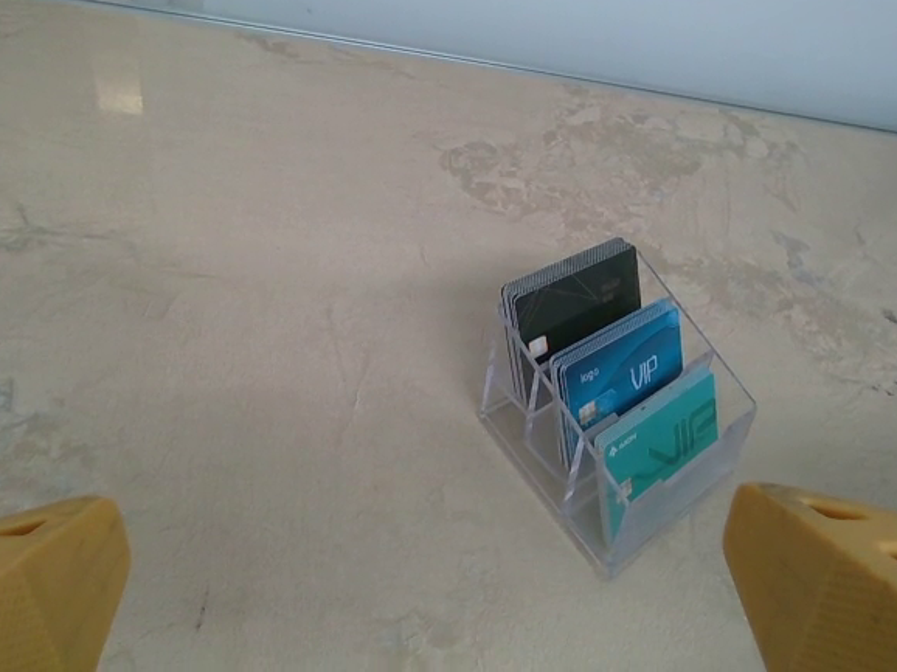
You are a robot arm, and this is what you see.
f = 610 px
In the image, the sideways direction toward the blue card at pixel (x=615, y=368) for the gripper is right.
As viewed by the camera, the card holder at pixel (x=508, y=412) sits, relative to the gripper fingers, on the right.
